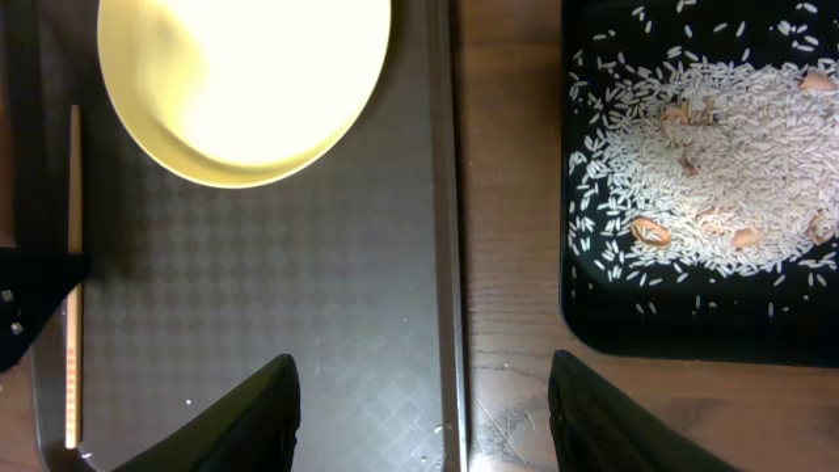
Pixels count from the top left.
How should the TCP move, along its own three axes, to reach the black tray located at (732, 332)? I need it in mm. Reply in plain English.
Move the gripper 161 mm right, 64 mm down and 104 mm forward.

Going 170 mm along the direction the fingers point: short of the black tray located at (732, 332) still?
no

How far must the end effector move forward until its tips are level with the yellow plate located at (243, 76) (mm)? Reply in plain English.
Close to 204 mm.

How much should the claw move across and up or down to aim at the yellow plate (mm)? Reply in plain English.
Correction is 107 mm left and 51 mm up.

